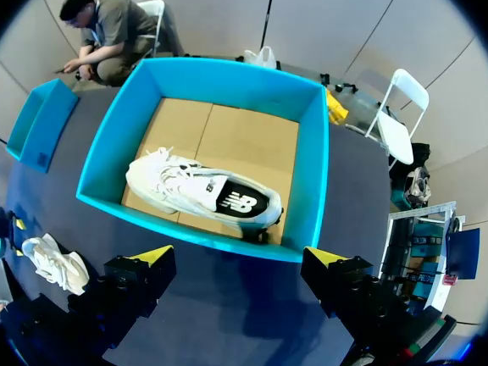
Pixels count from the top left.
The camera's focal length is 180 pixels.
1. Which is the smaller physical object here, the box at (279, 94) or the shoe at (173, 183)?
The shoe
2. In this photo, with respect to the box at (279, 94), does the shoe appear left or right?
Left
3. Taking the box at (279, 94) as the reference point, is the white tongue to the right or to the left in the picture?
Left
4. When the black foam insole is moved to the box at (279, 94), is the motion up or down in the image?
Up
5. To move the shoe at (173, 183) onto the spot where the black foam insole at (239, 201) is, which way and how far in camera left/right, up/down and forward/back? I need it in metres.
0.101 m right, then 0.030 m down, then 0.046 m forward
